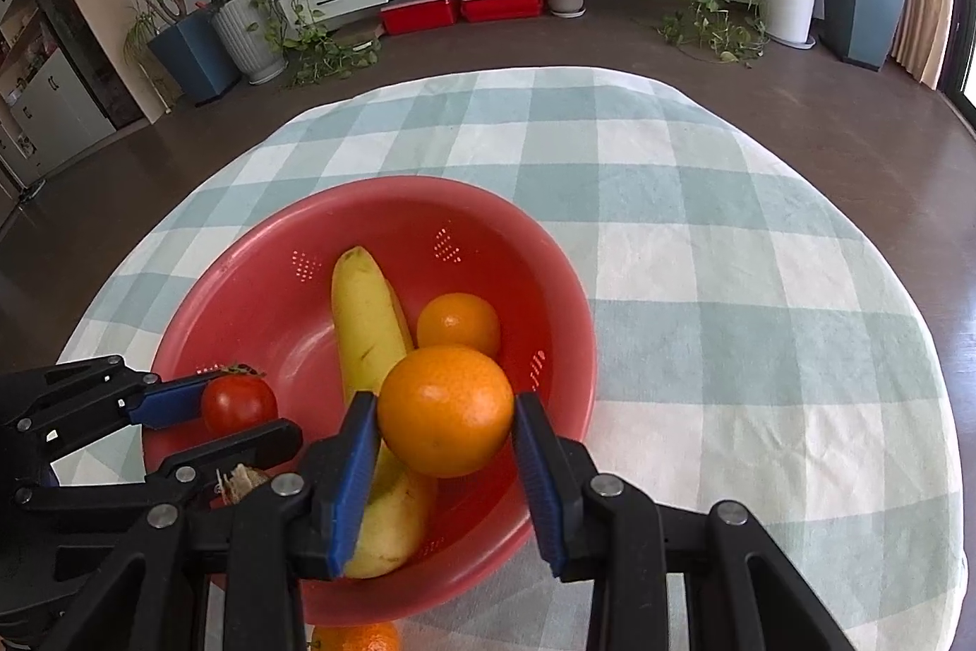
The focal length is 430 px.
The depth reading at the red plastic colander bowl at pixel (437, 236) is 20.8 centimetres.
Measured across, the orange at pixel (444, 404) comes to 3.5 centimetres.
